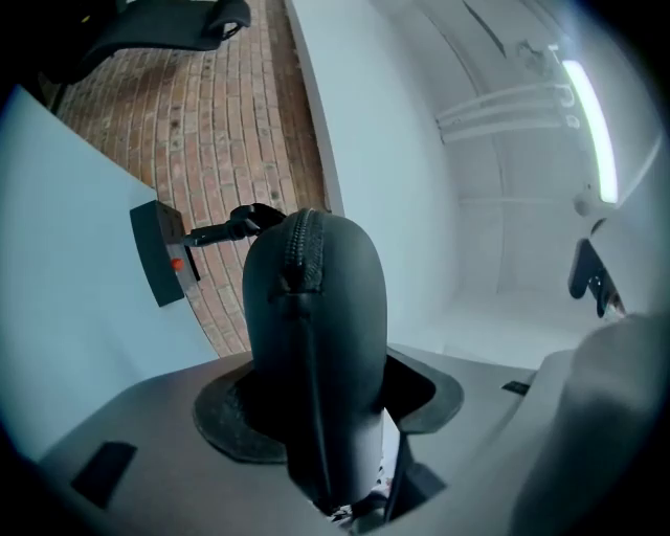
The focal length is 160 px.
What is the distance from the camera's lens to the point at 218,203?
49.4 cm

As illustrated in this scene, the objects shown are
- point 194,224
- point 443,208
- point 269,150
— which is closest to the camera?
point 194,224

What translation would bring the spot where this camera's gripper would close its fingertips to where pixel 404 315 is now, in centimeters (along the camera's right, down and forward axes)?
(49.3, 28.8, 91.8)

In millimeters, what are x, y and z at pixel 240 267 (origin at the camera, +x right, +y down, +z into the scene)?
(-362, 2, 567)

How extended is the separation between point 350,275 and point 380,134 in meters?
1.018

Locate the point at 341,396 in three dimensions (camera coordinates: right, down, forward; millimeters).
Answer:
(4, 64, 65)

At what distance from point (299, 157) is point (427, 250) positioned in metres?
1.055

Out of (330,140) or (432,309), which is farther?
(432,309)

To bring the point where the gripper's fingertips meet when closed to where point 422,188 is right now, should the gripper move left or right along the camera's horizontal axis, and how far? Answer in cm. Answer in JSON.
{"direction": "right", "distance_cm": 63.1}

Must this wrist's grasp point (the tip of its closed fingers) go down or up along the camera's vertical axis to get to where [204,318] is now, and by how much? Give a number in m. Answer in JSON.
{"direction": "down", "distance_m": 0.149}

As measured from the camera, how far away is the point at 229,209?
0.521m

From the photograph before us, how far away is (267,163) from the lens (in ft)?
1.871

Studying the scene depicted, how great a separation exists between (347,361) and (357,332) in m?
0.015

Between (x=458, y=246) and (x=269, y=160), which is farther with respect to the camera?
(x=458, y=246)

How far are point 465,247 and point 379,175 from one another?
1.640 meters

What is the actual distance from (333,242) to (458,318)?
1885 mm

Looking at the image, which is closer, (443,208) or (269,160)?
(269,160)

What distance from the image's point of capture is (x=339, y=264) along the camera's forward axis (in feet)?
0.221

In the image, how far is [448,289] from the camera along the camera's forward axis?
147.4cm

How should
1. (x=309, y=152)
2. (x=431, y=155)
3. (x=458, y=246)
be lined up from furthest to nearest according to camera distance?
(x=458, y=246)
(x=431, y=155)
(x=309, y=152)

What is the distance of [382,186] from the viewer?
755 mm

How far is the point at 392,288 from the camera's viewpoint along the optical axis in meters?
0.897

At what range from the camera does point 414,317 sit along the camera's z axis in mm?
1111

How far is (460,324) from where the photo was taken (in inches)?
50.09

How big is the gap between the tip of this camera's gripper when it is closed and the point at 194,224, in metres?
0.652

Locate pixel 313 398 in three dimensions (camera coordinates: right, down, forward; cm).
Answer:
(-0.9, 6.3, 6.3)

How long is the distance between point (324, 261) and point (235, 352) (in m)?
0.760
